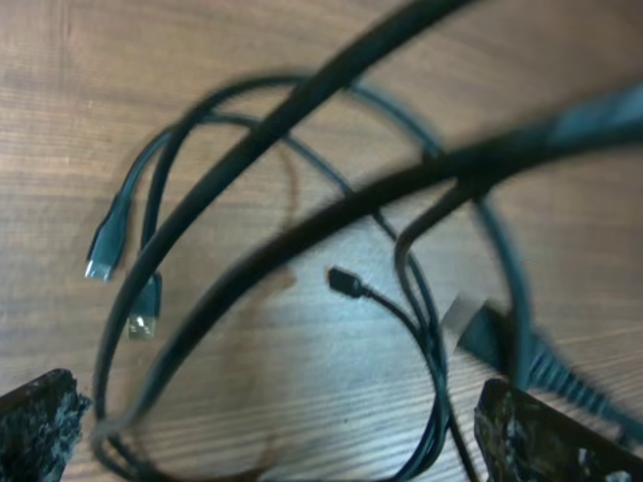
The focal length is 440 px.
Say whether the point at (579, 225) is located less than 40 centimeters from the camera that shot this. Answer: no
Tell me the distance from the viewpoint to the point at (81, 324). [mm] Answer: 212
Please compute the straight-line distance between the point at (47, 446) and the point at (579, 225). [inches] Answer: 20.5
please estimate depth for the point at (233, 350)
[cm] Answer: 25.8
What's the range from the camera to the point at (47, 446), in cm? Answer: 7.8
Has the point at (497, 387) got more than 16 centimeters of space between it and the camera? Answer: no
